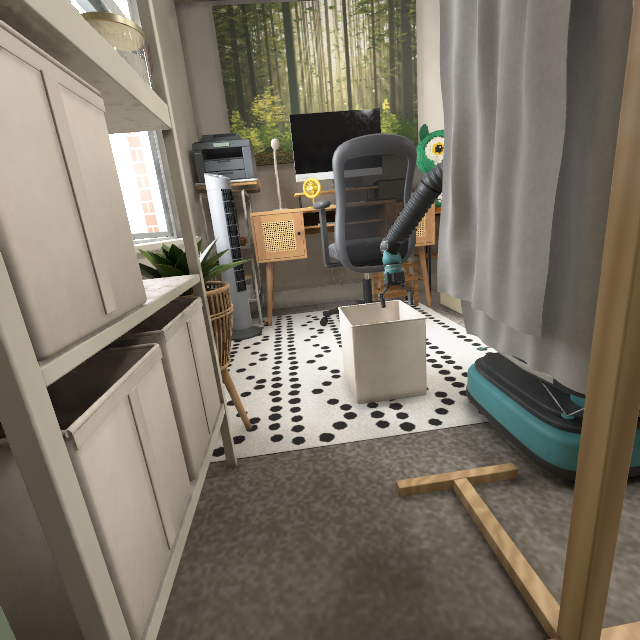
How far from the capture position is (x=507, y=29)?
1.627ft

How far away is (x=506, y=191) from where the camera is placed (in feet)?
1.772

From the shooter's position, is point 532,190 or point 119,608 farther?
point 532,190

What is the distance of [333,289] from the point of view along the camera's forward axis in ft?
10.032

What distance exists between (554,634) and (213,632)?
1.898 ft

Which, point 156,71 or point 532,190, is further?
point 156,71

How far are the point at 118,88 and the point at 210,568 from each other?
3.068ft

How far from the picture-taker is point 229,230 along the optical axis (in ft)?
7.158

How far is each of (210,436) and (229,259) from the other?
1.525 metres

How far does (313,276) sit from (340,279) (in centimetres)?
23.8

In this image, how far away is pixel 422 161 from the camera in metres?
2.646

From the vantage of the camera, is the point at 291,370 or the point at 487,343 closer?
the point at 487,343

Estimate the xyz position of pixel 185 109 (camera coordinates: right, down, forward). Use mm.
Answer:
(-912, -1427, 2380)

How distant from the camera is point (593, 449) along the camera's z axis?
0.444 meters

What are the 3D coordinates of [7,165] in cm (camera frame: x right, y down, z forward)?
(-27.3, -13.5, 30.7)

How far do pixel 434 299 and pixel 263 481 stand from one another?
2.230 m

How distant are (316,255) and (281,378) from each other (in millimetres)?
1570

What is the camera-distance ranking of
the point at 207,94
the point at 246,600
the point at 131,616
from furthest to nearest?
the point at 207,94
the point at 246,600
the point at 131,616

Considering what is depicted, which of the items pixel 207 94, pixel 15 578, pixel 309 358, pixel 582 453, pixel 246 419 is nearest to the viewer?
pixel 15 578

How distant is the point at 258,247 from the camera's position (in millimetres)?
2359

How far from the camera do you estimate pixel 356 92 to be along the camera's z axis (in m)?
2.657

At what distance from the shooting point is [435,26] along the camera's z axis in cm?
262.8

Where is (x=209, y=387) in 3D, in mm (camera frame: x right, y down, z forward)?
(-281, 171, 892)
